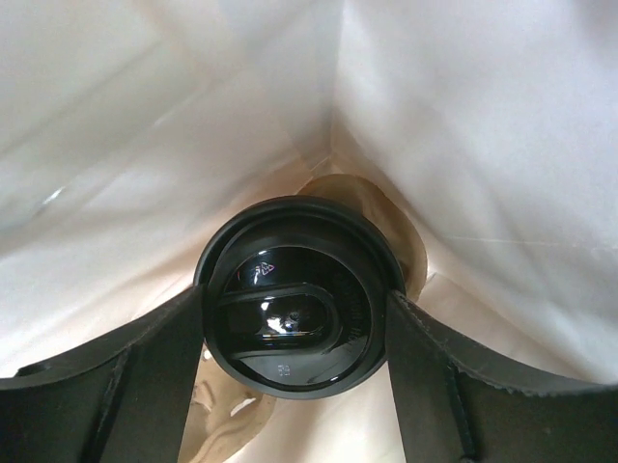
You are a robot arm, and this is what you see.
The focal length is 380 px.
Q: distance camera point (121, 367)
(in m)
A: 0.080
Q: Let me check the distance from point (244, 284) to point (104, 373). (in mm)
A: 74
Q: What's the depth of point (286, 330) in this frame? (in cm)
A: 14.8
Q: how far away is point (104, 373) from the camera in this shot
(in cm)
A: 7.4
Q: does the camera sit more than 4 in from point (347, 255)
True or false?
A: True
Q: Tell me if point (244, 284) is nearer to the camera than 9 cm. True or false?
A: False
